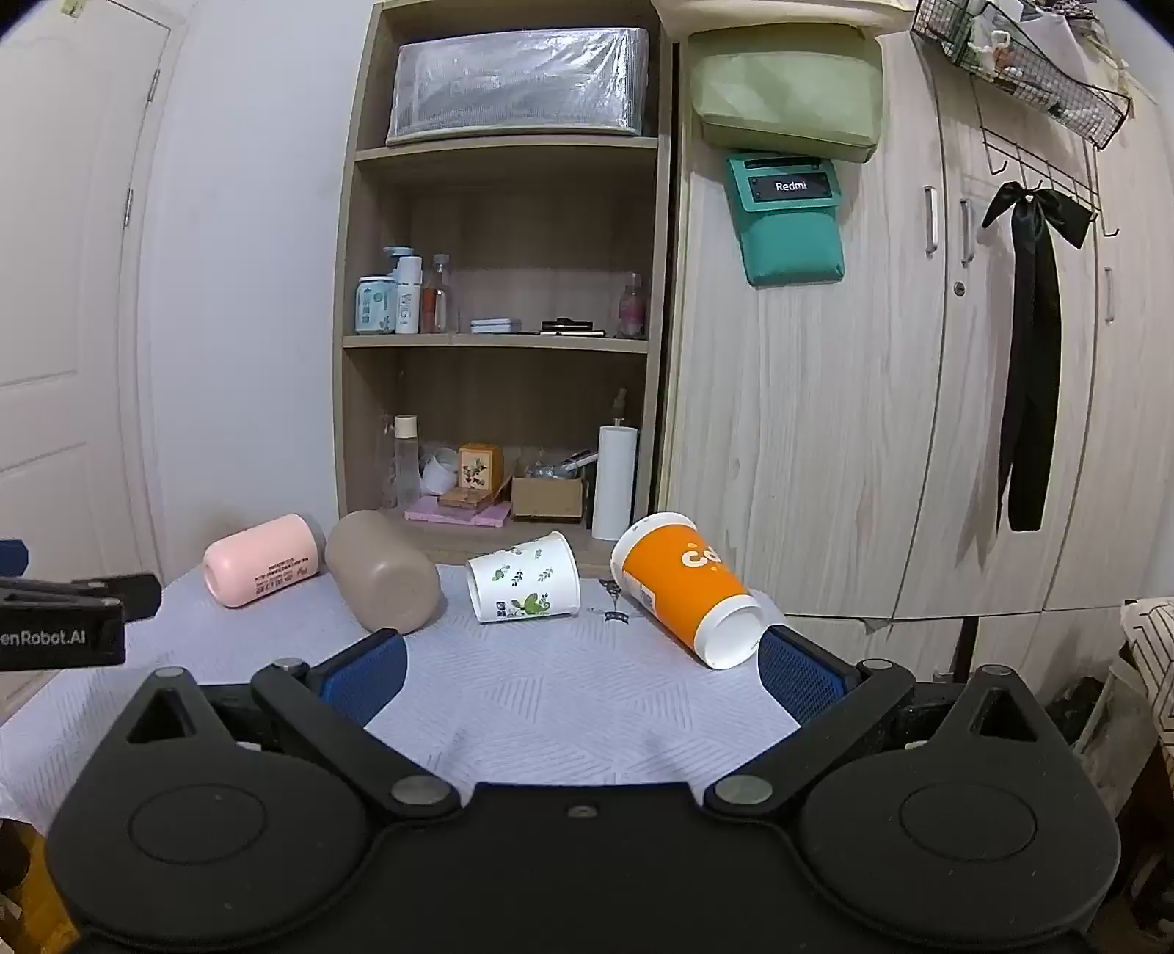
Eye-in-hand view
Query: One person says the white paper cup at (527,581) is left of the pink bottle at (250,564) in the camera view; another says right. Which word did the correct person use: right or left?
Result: Right.
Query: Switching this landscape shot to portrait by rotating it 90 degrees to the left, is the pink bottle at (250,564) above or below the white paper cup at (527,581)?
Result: Below.
